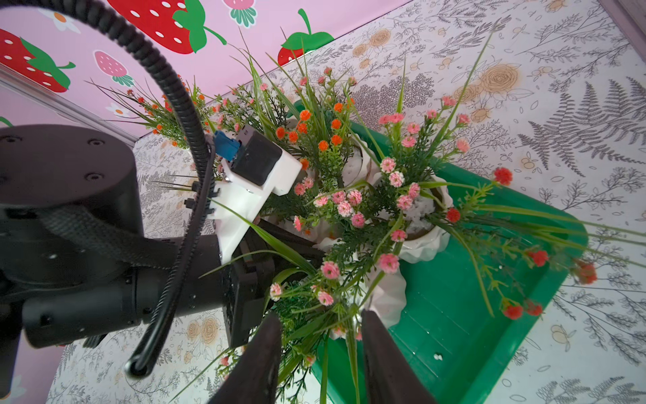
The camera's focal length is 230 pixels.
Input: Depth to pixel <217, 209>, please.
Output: 15.9 cm
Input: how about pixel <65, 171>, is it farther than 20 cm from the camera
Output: no
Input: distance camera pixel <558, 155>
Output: 25.0 cm
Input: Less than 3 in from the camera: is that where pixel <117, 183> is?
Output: no
